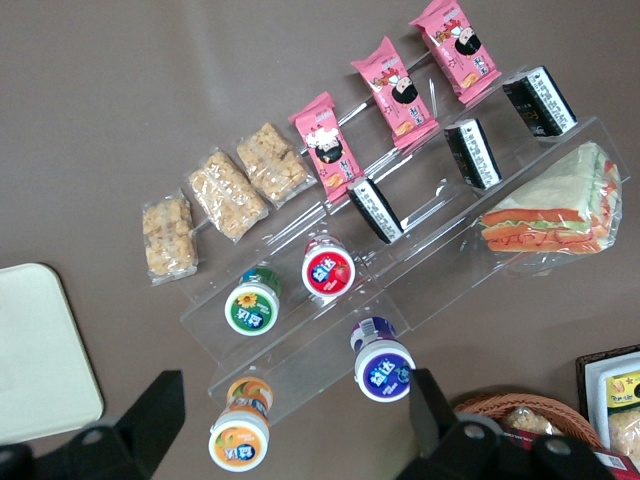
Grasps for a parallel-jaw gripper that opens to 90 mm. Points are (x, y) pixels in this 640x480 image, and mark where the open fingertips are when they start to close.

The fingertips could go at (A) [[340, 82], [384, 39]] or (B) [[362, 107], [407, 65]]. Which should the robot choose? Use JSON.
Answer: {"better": "B", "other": "off_balance"}

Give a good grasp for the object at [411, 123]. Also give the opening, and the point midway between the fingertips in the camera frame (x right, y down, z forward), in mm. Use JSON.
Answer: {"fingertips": [[365, 121], [420, 82]], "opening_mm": 85, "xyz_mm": [88, -178, 493]}

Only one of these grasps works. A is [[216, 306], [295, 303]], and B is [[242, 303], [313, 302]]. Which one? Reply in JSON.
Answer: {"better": "A", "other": "finger_hits_object"}

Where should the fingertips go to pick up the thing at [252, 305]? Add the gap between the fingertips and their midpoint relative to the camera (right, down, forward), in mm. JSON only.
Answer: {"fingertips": [[224, 287], [286, 314]], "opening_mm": 75, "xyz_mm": [-76, 68, 430]}

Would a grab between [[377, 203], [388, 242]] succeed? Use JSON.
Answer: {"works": false, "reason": "finger_hits_object"}

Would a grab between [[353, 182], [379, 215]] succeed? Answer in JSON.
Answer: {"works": false, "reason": "finger_hits_object"}

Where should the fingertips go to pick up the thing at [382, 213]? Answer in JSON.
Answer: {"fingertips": [[354, 222], [392, 195]]}

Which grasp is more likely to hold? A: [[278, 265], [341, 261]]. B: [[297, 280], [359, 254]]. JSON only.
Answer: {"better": "B", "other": "finger_hits_object"}

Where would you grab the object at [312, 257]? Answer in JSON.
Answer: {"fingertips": [[293, 270], [361, 260]]}

